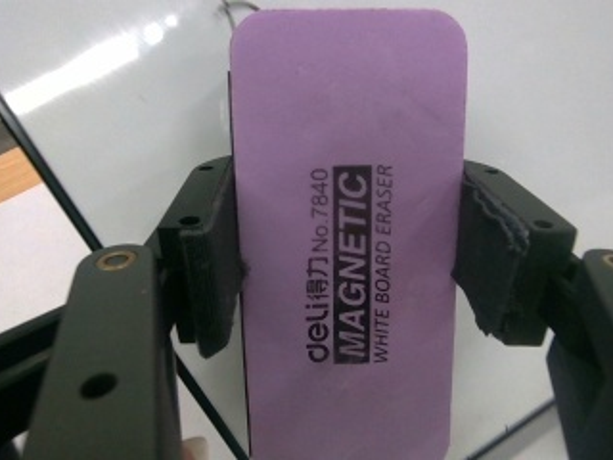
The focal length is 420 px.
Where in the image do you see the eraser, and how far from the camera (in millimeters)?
(347, 219), 103 millimeters

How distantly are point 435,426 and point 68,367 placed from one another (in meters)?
0.09

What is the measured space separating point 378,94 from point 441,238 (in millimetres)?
39

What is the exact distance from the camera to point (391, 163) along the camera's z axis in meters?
0.10

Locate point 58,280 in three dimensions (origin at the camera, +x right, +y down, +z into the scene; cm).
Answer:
(-15.9, 3.3, 27.0)

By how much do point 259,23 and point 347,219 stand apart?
50 millimetres

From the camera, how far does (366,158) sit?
10.0 cm

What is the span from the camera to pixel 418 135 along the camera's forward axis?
0.326 ft

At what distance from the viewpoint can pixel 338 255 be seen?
4.12 inches

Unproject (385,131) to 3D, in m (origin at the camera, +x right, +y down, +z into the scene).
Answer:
(0.019, -0.024, 0.099)

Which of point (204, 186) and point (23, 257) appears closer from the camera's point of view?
point (204, 186)

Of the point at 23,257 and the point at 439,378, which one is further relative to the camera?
the point at 23,257

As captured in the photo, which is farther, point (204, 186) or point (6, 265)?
point (6, 265)

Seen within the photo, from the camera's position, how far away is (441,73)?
0.318 feet

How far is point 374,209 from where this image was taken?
4.03 inches

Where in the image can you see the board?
(585, 115)

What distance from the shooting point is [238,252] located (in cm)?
10.3

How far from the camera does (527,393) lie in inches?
5.98

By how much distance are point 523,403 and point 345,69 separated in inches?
5.40
